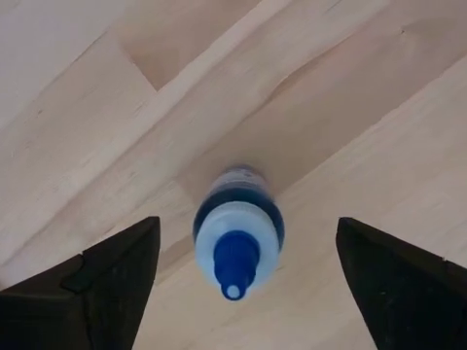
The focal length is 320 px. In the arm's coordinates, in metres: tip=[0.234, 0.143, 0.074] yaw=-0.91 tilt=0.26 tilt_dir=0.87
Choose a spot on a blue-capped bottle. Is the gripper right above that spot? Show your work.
Blue-capped bottle: pixel (237, 230)
Where the gripper would land: (242, 232)
Gap right in the image ≈ -0.002 m
Gap up in the image ≈ 0.004 m
Image right, in the arm's axes = (cos(yaw), sin(yaw)) = (cos(-0.91), sin(-0.91)) = (0.614, -0.790)
Image up, in the arm's axes = (-sin(yaw), cos(yaw)) = (0.790, 0.614)
Move = gap right × image right + gap up × image up = -0.002 × (0.614, -0.790) + 0.004 × (0.790, 0.614) = (0.002, 0.004) m
Goal = tip + move = (0.234, 0.143) + (0.002, 0.004) = (0.236, 0.147) m
Distance to move = √(0.002² + 0.004²) = 0.004 m
Lined up (within 0.02 m)? 0.004 < 0.02, so yes
